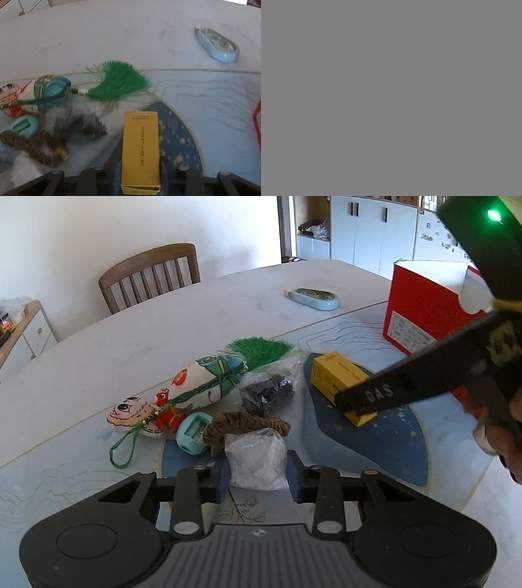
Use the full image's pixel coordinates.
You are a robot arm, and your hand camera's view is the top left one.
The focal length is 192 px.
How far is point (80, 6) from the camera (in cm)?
41.3
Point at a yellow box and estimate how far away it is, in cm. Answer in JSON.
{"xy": [141, 148], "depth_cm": 14.0}
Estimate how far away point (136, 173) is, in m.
0.13
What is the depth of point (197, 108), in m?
0.22
